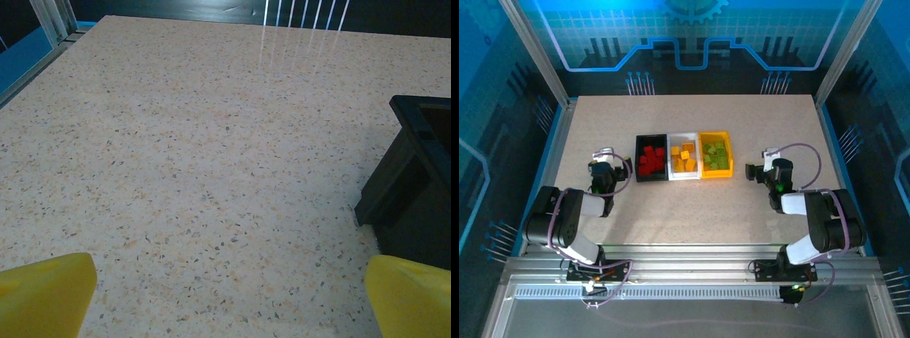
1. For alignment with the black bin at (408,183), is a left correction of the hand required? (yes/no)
No.
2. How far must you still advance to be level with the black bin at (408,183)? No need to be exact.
About 2 inches, forward only.
